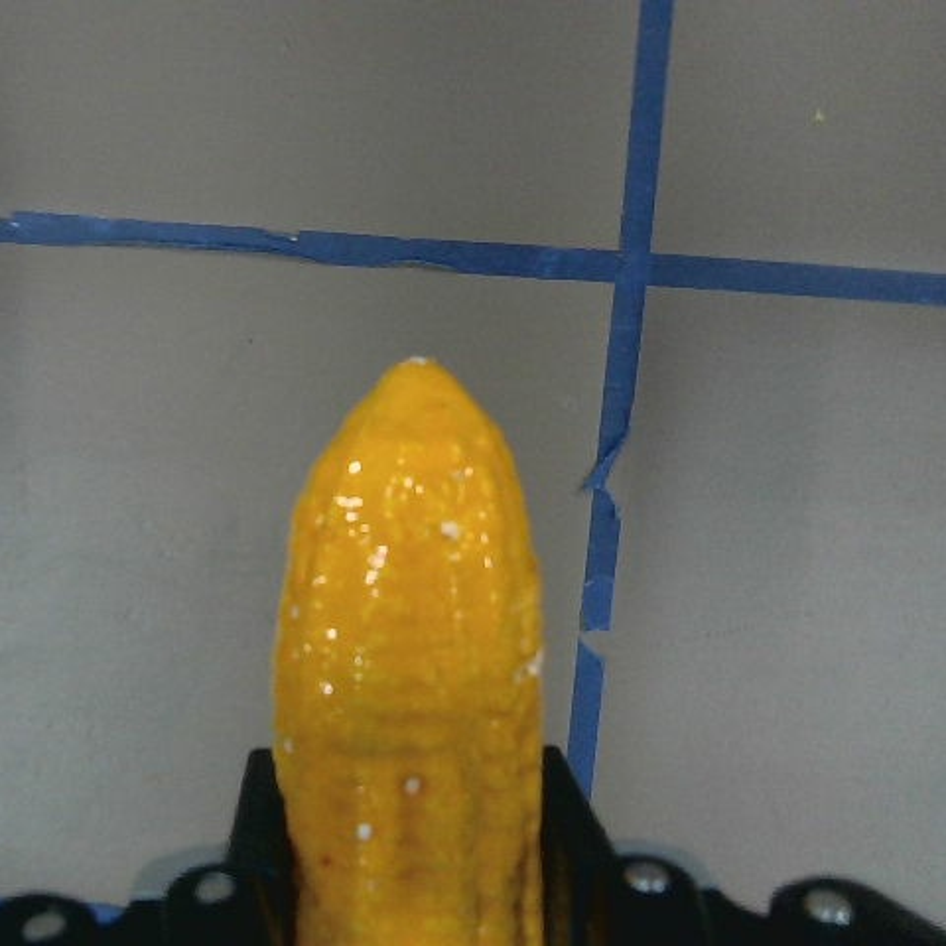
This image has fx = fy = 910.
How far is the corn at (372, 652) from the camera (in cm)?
13.3
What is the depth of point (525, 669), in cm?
13.1
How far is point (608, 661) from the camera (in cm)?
31.9
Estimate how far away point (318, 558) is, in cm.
13.1
